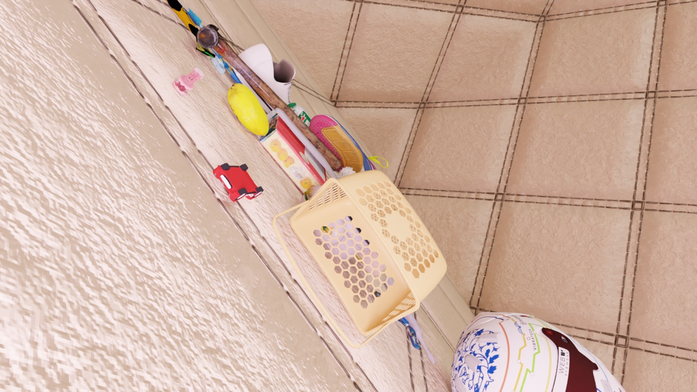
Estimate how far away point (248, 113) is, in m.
0.777
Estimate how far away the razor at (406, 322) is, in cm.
86.1
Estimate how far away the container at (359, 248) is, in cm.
61.9
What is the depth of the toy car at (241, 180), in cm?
54.6
